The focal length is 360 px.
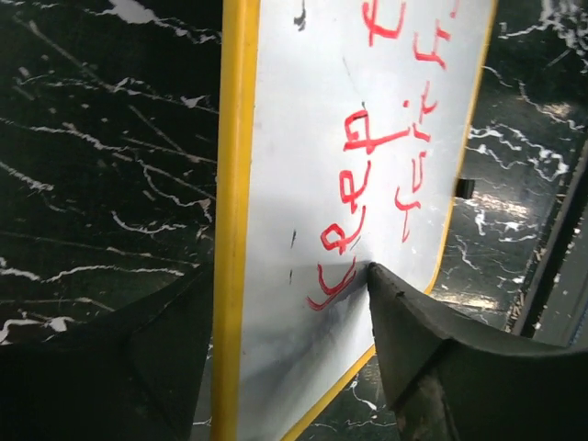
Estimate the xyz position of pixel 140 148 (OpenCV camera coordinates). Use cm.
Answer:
(-8.4, -4.1, 19.4)

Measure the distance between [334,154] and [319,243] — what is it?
2.7 cm

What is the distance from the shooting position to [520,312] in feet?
1.12

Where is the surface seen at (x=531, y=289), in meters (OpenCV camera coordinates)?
(0.225, 0.063, 0.338)

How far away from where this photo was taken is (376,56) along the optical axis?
11.4 centimetres

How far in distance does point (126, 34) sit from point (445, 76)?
0.16 meters

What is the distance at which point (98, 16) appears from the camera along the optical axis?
17.3 centimetres

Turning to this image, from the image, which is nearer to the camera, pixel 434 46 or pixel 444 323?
pixel 444 323

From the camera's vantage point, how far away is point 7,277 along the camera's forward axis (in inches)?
7.37

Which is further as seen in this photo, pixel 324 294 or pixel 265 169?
pixel 324 294

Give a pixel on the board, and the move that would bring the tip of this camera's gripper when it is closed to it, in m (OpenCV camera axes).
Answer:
(276, 165), offset (-0.003, -0.033, -0.065)

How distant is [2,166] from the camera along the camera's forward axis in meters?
0.17

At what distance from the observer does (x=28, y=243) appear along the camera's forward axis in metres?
0.19

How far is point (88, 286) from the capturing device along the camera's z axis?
0.20 meters

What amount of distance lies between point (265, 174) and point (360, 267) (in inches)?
2.81

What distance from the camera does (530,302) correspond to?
13.47 inches

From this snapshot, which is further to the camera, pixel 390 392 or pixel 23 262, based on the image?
pixel 23 262

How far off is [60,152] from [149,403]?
15.4 centimetres
